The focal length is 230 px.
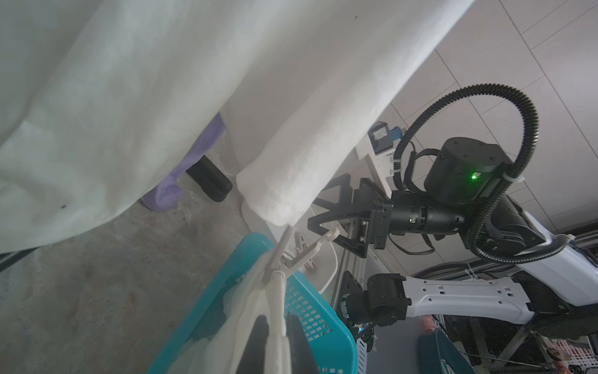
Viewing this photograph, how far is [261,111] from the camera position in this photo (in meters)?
0.18

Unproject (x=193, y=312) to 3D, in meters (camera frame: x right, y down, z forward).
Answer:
(-0.111, 0.123, 0.230)

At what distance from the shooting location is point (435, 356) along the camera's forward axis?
66.6cm

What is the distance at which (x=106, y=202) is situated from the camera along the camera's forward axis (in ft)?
0.66

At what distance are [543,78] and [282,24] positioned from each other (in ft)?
2.30

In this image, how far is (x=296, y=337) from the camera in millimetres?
76

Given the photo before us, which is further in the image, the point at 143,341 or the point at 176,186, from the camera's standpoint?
the point at 176,186

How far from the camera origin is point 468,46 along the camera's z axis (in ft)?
1.88

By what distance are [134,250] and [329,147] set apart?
31.0 cm

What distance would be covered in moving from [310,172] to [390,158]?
0.744 ft

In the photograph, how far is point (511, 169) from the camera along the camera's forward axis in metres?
0.28

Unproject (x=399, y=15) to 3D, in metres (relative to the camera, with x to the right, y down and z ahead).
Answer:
(0.052, -0.083, 0.127)

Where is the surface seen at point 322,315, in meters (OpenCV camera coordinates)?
(0.037, 0.198, 0.381)

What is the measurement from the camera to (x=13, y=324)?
0.638 feet

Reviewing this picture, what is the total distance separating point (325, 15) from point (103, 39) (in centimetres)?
13.6

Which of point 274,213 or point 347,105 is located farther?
point 274,213

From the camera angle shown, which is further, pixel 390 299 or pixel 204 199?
pixel 390 299

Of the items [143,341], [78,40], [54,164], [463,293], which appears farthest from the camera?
[463,293]

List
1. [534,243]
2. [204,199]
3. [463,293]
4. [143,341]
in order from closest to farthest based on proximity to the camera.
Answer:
1. [143,341]
2. [534,243]
3. [204,199]
4. [463,293]

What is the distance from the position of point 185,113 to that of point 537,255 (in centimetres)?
45.0

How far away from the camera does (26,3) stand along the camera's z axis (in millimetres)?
133

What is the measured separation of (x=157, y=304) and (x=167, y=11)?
0.32 meters

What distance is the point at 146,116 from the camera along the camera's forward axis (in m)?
0.16
